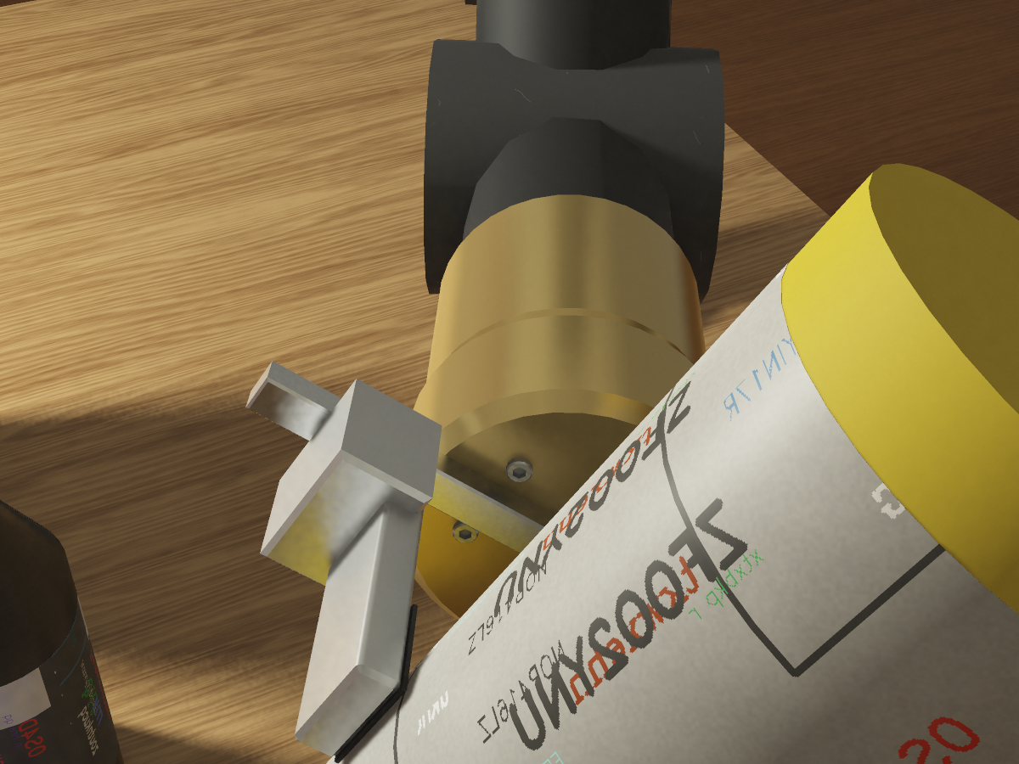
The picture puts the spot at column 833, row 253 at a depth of 6.3 inches.
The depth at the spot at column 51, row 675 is 17.3 inches.
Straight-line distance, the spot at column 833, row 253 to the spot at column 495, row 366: 4.6 inches.
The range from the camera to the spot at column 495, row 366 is 10.6 inches.
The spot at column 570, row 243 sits 12.1 inches from the camera.
